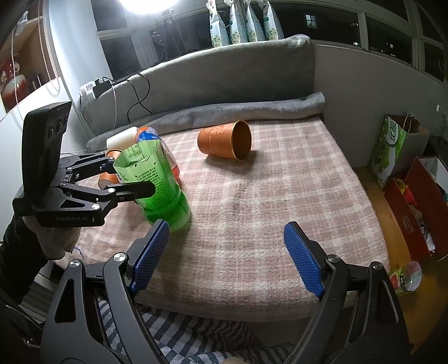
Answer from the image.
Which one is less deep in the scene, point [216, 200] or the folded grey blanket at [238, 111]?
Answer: point [216, 200]
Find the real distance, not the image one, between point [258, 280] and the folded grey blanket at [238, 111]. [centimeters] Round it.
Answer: 37 cm
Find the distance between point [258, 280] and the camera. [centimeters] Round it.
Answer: 16 cm
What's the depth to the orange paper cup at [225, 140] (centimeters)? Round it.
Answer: 28 cm
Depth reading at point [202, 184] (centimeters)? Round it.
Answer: 30 cm
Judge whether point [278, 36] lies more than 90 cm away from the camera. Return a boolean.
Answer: false
